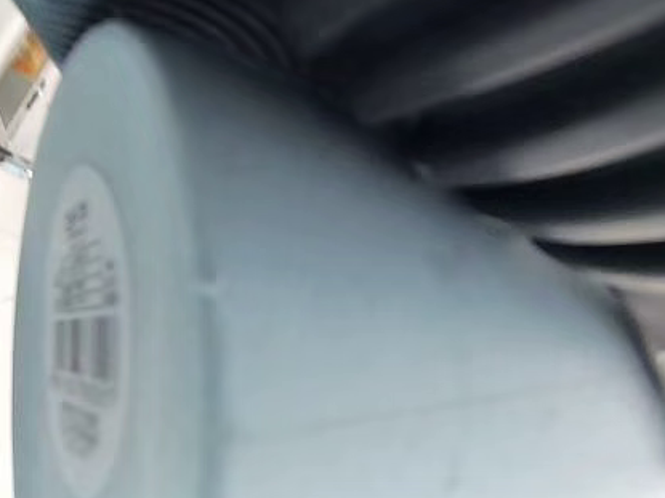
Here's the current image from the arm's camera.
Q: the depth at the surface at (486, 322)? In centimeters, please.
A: 6.5
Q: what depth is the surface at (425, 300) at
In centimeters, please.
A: 6.2
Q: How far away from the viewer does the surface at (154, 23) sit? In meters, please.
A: 0.065
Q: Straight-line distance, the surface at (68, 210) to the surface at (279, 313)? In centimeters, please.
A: 4.2
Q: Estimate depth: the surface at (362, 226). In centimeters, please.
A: 6.1
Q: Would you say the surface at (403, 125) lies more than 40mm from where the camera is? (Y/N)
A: Y.
